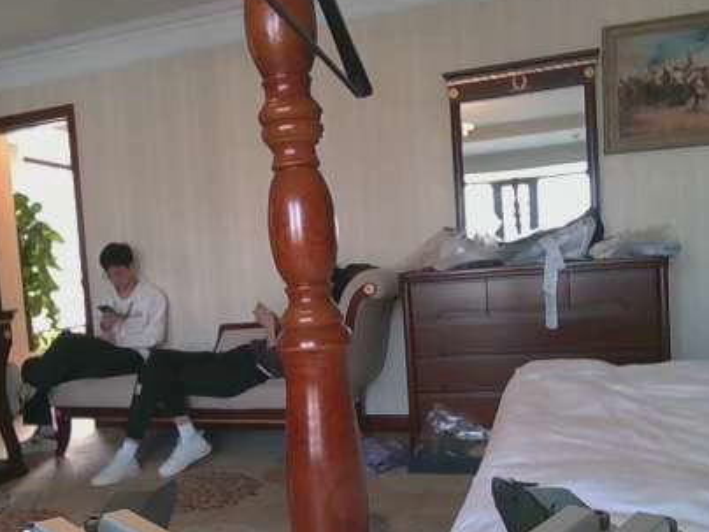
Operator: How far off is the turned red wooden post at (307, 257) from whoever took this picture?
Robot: 78.5 cm.
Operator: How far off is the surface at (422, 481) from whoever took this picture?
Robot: 286.2 cm.
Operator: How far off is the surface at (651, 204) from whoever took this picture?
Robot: 350.0 cm.
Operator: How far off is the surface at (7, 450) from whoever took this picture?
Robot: 315.5 cm.
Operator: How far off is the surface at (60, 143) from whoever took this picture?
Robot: 464.9 cm.
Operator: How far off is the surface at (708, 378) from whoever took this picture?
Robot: 150.4 cm.
